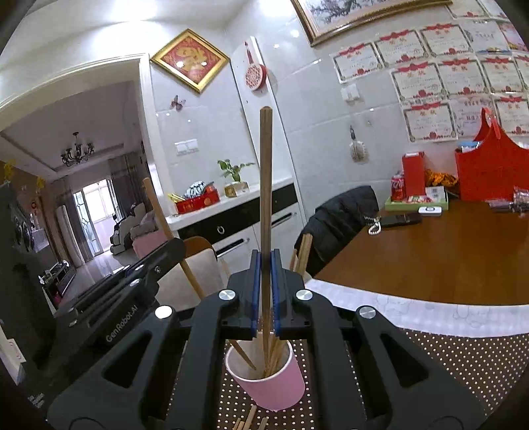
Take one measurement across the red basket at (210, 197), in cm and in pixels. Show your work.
Actual span ≈ 27.0 cm
Edge pixels: (176, 210), (218, 194)
Span in pixels = sqrt((218 - 176)^2 + (210 - 194)^2) = 45 px
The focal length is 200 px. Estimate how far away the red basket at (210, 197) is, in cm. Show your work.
Distance from the camera = focal length * actual span / span in pixels = 200 * 27.0 / 45 = 120.0 cm
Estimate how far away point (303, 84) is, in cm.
116.1
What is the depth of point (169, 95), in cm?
120.6
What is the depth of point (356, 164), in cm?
110.7
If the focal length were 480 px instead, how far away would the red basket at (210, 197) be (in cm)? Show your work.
Distance from the camera = focal length * actual span / span in pixels = 480 * 27.0 / 45 = 288.0 cm
